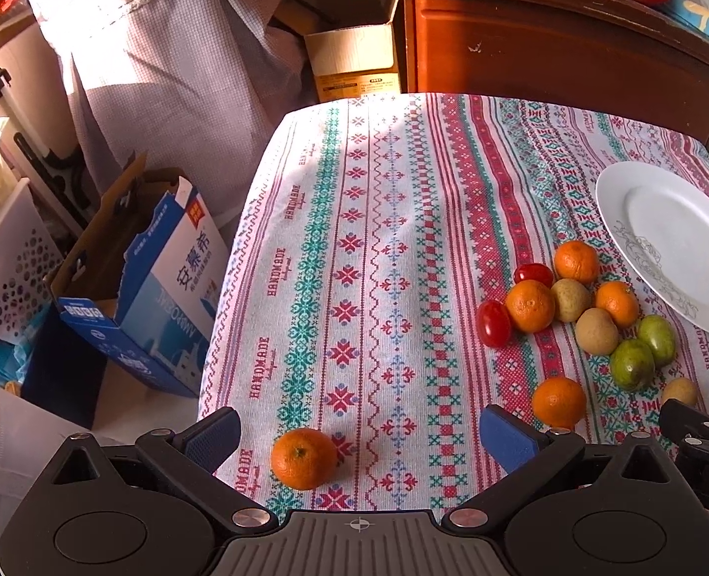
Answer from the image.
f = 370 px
Tell me how far it is between the lone mandarin at pixel column 303, row 458 and the patterned cloth at pixel column 360, row 255.
Answer: I get 14.3 centimetres.
Say the depth of the lone mandarin at pixel column 303, row 458.
Answer: Estimated at 15.2 centimetres.
Distance of pixel column 193, row 397 from the lens?
Answer: I'd estimate 53.6 centimetres.
Can you tell how far the blue-white carton at pixel column 161, row 286 is from the camera?
Answer: Maybe 42.5 centimetres.
The patterned cloth at pixel column 360, row 255 and pixel column 637, row 421: which one is nearer to the camera?
Answer: Pixel column 637, row 421, by the look of it.
What is the distance between the camera and pixel column 548, row 420?
Answer: It's about 16.0 centimetres away.
Along the viewing direction, how far away is pixel column 148, row 122?
Answer: The camera is 42.1 centimetres from pixel column 148, row 122.
